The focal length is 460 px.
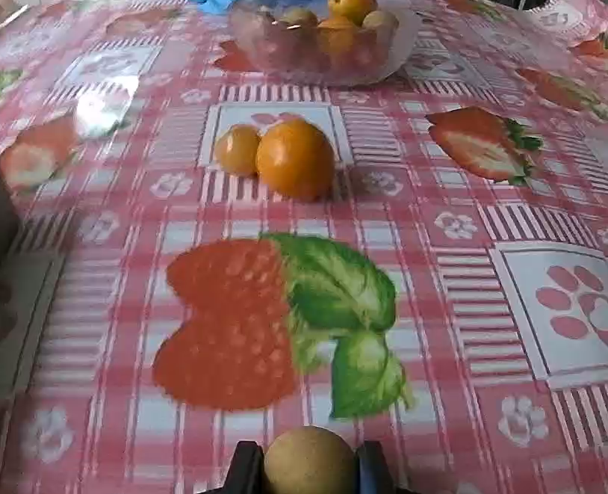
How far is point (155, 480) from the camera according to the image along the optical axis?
11.3cm

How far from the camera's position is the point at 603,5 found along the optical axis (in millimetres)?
425

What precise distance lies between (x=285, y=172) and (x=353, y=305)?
0.060 metres

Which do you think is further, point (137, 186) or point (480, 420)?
point (137, 186)

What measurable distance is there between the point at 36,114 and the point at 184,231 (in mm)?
175

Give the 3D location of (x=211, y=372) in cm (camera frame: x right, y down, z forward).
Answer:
(-2.9, 3.9, 14.0)

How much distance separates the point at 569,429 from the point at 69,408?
0.167 meters

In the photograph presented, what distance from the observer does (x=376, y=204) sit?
0.668 feet

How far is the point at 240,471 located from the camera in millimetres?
94

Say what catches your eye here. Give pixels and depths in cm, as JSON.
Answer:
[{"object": "round tan-brown fruit", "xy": [308, 480], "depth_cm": 9.4}]

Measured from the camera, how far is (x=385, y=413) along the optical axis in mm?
133

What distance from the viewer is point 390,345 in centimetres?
15.1

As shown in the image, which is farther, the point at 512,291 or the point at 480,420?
the point at 512,291

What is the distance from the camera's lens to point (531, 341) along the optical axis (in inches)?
6.09

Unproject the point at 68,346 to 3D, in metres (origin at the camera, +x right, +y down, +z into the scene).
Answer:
(-0.082, 0.031, 0.143)

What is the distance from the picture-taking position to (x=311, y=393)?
0.447 feet

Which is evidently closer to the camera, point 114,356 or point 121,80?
point 114,356

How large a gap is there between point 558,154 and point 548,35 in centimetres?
34.5
